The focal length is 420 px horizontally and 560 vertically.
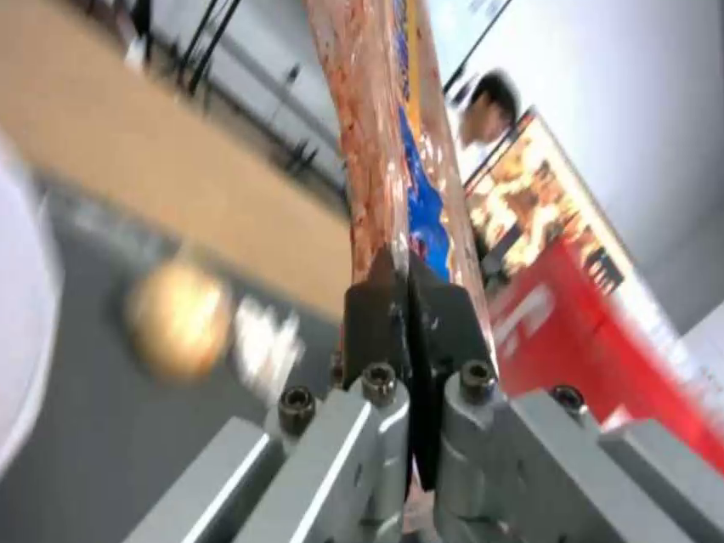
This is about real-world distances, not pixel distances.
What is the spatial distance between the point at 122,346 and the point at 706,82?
17.030ft

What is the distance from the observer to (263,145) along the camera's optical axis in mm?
3132

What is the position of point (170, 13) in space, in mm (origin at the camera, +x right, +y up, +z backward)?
(-1229, 1247, -2676)

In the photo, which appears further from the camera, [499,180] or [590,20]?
[590,20]

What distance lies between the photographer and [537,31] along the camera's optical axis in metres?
3.461

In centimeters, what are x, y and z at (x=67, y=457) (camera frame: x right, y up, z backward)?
(-17.9, -8.5, -25.0)

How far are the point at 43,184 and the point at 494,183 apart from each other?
4.757 ft

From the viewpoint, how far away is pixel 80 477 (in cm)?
24.9

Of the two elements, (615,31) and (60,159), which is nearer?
(60,159)

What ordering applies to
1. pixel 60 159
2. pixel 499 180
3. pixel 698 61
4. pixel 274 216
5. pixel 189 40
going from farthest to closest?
1. pixel 698 61
2. pixel 189 40
3. pixel 499 180
4. pixel 274 216
5. pixel 60 159

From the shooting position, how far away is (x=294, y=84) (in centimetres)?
324.2

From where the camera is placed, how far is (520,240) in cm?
157.5

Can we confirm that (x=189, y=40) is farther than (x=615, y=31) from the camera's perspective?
No

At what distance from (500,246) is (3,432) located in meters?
1.574

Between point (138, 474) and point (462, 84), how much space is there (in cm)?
364.0

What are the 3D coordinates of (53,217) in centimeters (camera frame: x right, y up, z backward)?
(-26.1, 3.5, -35.1)

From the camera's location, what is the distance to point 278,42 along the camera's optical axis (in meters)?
3.030

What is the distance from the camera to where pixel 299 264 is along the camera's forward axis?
2.080 feet

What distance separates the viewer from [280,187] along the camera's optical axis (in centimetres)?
75.3

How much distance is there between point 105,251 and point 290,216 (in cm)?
36.6

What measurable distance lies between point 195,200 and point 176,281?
0.762 feet

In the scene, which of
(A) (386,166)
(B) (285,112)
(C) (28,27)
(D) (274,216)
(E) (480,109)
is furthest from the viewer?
(B) (285,112)

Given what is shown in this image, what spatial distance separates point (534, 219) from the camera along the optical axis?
1.574 meters
